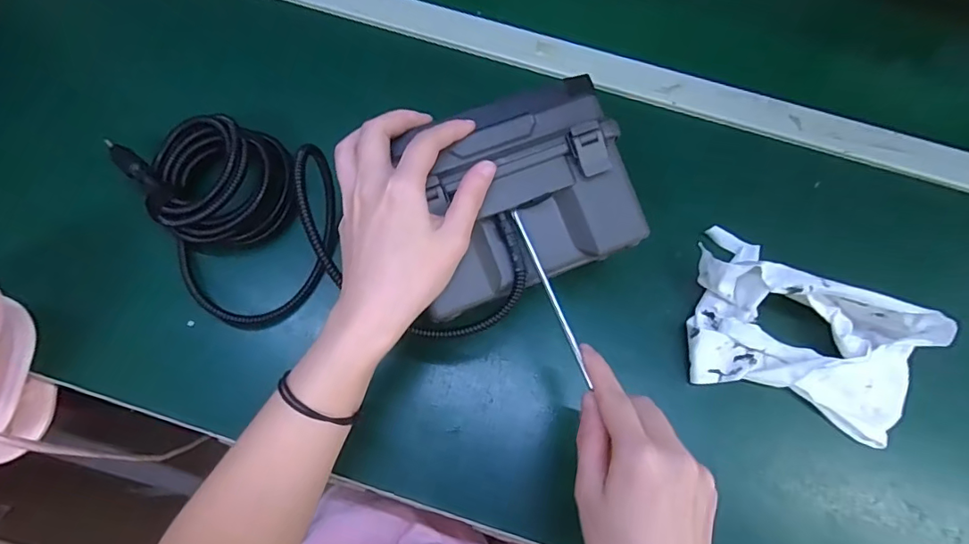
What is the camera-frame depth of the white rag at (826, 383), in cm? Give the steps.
Edge pixels: (699, 243), (953, 342)
True size across the line of sight ≈ 21.4 cm
Apparent size = √((953 − 699)² + (342 − 243)²) = 273 px
Focal length ≈ 520 px
Distance = focal length × true size ÷ apparent size = 520 × 21.4 ÷ 273 = 40.8 cm
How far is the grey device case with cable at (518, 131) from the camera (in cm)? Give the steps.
Edge pixels: (152, 220), (628, 172)
True size across the line of sight ≈ 36.0 cm
Apparent size = √((628 − 152)² + (220 − 172)²) = 478 px
Distance = focal length × true size ÷ apparent size = 520 × 36.0 ÷ 478 = 39.2 cm
